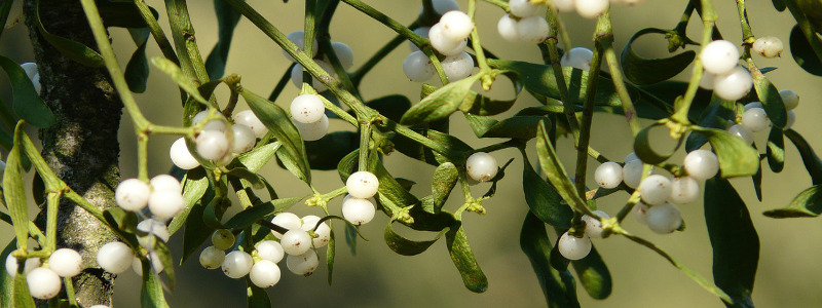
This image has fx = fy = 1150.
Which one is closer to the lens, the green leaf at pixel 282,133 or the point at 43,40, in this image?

The green leaf at pixel 282,133

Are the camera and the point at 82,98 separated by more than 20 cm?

Yes

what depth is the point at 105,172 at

41.5 cm

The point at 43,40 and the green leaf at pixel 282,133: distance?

13.7 cm

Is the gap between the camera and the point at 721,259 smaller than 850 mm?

Yes

